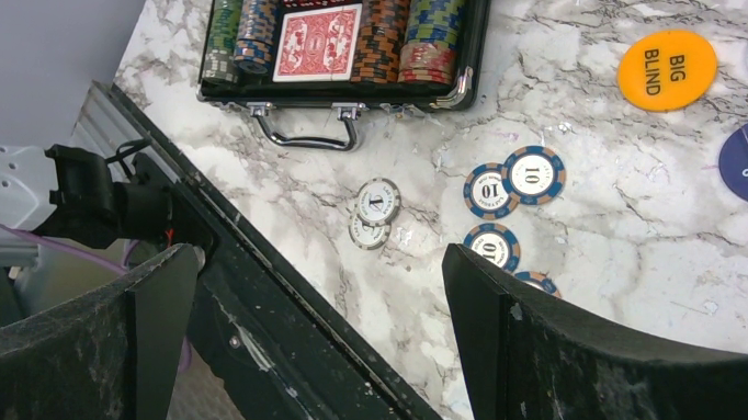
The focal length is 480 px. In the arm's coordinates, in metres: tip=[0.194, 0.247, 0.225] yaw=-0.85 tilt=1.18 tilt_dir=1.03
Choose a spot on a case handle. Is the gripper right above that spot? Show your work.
Case handle: pixel (307, 142)
Spot straight below the gripper: (521, 272)
Gap right in the picture ≈ -0.175 m
Gap up in the picture ≈ 0.122 m
Picture right, in the arm's axes = (cos(yaw), sin(yaw)) = (cos(-0.85), sin(-0.85)) = (0.660, -0.751)
Picture up, in the arm's axes = (-sin(yaw), cos(yaw)) = (0.751, 0.660)
Move = gap right × picture right + gap up × picture up = -0.175 × (0.660, -0.751) + 0.122 × (0.751, 0.660) = (-0.024, 0.212) m
Target = tip + move = (0.194, 0.247) + (-0.024, 0.212) = (0.170, 0.459) m
Distance to move = √((-0.024)² + 0.212²) = 0.213 m
Lined up (within 0.02 m)? 0.213 ≥ 0.02, so no
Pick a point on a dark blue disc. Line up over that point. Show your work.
Dark blue disc: pixel (747, 174)
Spot straight below the gripper: (521, 272)
Gap right in the picture ≈ 0.123 m
Gap up in the picture ≈ 0.048 m
Picture right, in the arm's axes = (cos(yaw), sin(yaw)) = (cos(-0.85), sin(-0.85)) = (0.660, -0.751)
Picture up, in the arm's axes = (-sin(yaw), cos(yaw)) = (0.751, 0.660)
Move = gap right × picture right + gap up × picture up = 0.123 × (0.660, -0.751) + 0.048 × (0.751, 0.660) = (0.117, -0.061) m
Target = tip + move = (0.194, 0.247) + (0.117, -0.061) = (0.311, 0.186) m
Distance to move = √(0.117² + (-0.061)²) = 0.132 m
Lined up already (within 0.02 m)? 0.132 ≥ 0.02, so no
